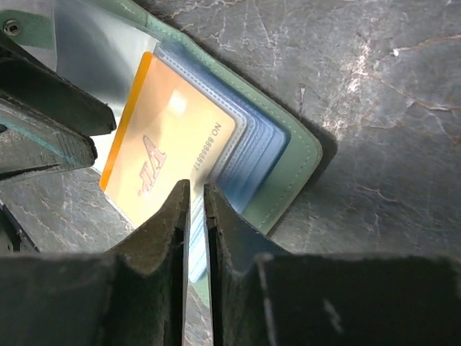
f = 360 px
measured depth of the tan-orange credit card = 0.156m
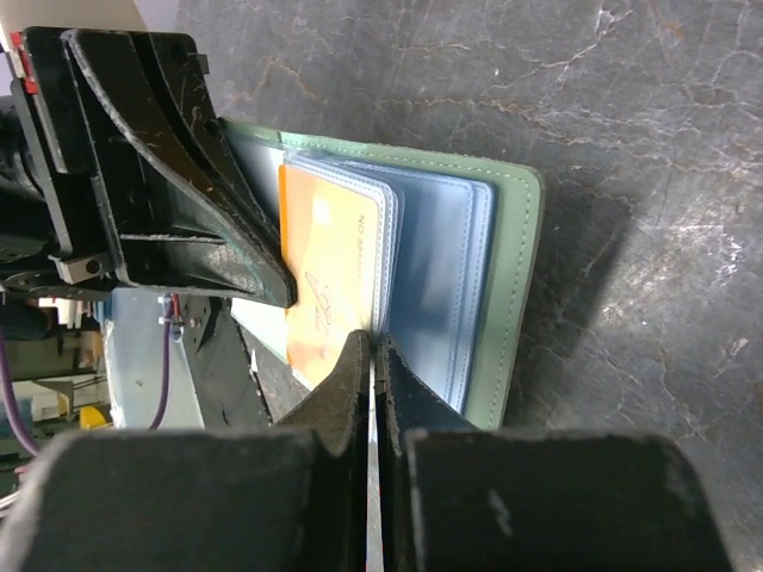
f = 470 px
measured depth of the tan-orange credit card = 0.147m
